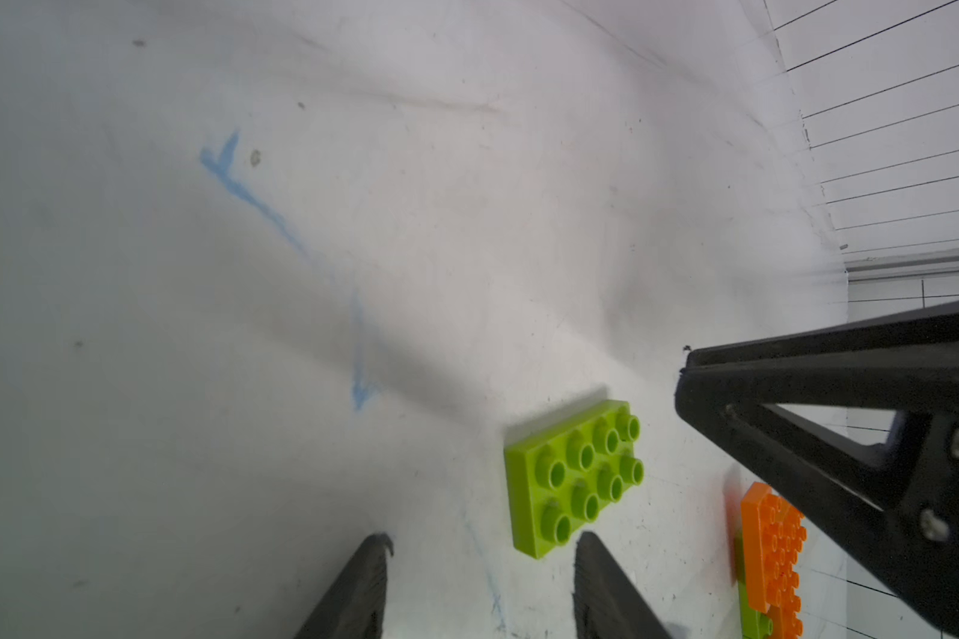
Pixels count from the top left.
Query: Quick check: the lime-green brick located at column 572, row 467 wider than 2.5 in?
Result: No
